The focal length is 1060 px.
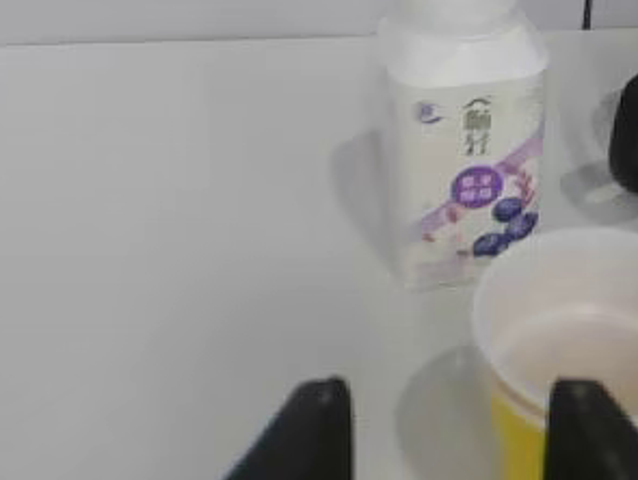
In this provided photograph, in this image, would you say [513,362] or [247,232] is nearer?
[513,362]

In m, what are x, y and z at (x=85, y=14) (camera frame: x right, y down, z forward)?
(-0.121, -0.119, 0.566)

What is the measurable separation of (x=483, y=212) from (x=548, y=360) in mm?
97

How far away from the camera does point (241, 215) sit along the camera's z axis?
0.454m

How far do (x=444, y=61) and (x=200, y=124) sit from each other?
0.594 ft

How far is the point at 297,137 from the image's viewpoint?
49.7 cm

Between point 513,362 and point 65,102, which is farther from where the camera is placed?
point 65,102

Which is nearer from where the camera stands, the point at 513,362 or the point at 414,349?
the point at 513,362

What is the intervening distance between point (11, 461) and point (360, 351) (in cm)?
12.0

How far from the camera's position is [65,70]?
0.553 metres

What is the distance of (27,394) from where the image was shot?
0.384 m

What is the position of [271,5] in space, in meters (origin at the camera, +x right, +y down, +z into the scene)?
(-0.025, -0.125, 0.563)

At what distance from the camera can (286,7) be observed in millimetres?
563

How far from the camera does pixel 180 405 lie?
14.74 inches

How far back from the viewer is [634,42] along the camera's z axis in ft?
1.820

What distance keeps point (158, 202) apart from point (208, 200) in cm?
2.1

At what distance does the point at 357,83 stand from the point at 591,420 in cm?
44.3

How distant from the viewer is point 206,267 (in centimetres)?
43.0

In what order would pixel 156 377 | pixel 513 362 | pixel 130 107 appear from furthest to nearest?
pixel 130 107
pixel 156 377
pixel 513 362

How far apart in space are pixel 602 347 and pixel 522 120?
0.096m

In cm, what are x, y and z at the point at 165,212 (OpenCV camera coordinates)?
(-6.4, -1.2, 45.8)

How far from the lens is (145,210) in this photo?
0.460 m

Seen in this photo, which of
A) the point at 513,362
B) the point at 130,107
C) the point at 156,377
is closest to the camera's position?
the point at 513,362
